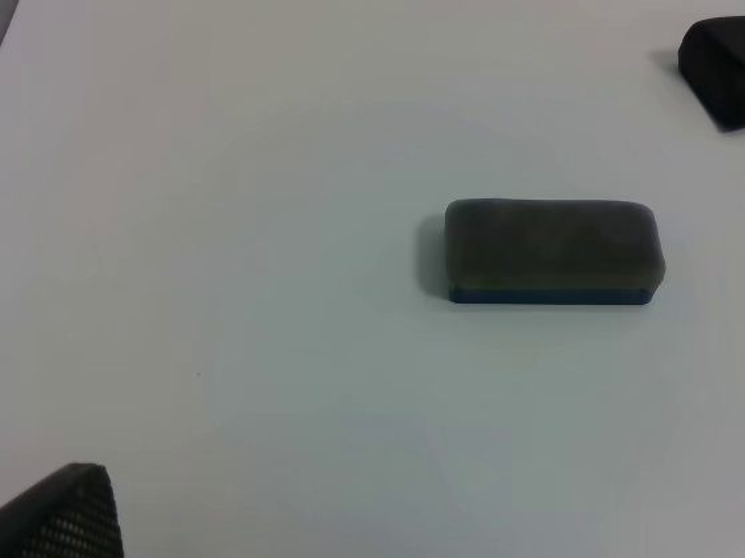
**Question:** Set the gripper width for the eraser at x=513, y=252: how wide is it in m?
**Answer:** 0.06 m

**Question:** Estimate the physical length of the eraser at x=513, y=252 from the picture. Report lengths in m.
**Answer:** 0.11 m

**Question:** How far from the camera would you say the eraser at x=513, y=252 is in m?
**Answer:** 0.41 m

